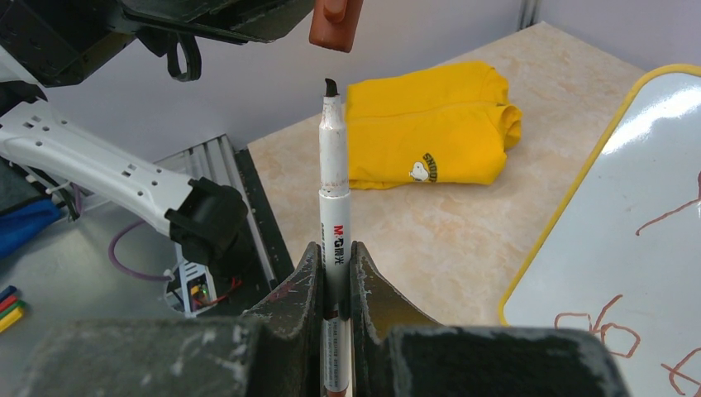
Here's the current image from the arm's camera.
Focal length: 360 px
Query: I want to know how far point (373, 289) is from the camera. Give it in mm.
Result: 96 mm.
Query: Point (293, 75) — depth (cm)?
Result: 69.1 cm.
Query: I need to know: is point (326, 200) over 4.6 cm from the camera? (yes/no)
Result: Yes.
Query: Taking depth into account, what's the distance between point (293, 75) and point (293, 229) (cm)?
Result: 32.2 cm.
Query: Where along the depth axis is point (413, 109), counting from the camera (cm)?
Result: 59.8 cm.
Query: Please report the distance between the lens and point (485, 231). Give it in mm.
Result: 490 mm.
